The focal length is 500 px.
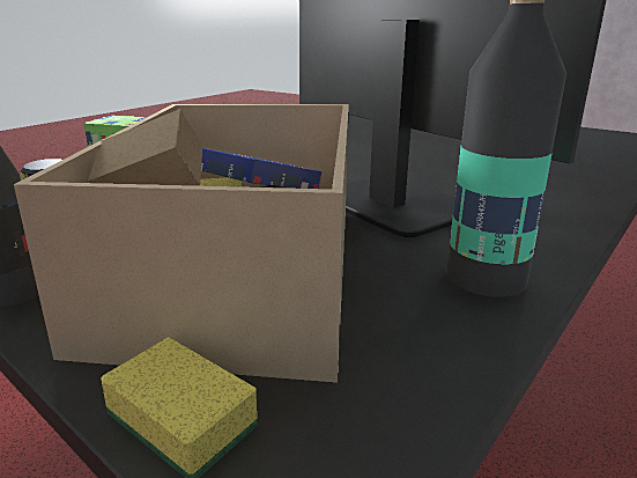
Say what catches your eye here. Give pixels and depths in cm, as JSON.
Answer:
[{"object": "monitor", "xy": [450, 5], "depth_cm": 64.3}, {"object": "box", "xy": [152, 154], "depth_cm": 45.1}]

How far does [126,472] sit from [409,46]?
606 mm

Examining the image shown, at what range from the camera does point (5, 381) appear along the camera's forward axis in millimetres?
1328

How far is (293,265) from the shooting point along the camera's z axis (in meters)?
0.391

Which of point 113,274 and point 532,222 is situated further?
point 532,222

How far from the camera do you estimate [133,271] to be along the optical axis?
403 mm

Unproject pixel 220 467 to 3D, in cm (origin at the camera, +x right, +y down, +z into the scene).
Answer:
(-6.9, 15.8, 35.2)

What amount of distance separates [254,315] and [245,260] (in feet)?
0.164

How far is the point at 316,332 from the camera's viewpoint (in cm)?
41.5

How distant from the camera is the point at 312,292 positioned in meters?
0.400

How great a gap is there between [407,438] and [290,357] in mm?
109

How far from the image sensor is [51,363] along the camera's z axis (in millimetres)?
444

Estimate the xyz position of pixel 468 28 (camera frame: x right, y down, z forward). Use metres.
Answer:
(0.186, -0.263, 0.631)

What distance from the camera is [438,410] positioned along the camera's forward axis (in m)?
0.409

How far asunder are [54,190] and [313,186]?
0.357 meters

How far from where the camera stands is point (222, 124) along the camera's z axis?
72.3cm
